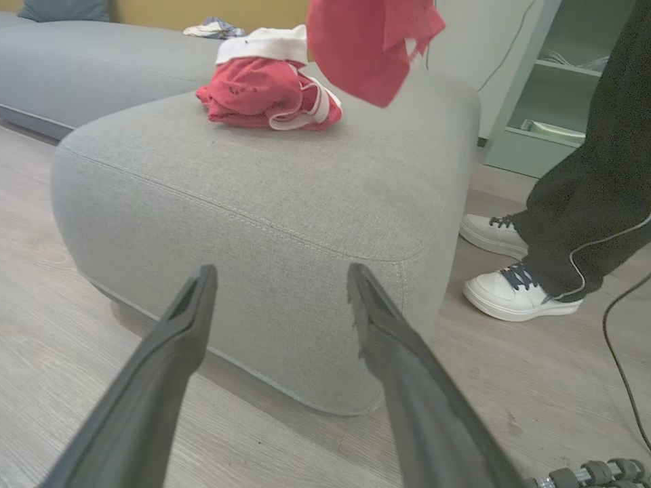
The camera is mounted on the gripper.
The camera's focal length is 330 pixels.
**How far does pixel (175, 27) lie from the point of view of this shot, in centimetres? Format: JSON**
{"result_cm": 128.1}

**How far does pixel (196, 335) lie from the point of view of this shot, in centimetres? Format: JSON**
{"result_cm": 9.1}

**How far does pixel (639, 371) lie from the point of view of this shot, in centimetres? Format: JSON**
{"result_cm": 70.6}

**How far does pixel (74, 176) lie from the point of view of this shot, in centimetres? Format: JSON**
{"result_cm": 39.8}

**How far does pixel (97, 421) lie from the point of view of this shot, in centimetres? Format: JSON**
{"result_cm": 6.0}

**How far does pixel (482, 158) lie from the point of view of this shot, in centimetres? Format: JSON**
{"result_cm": 155.3}

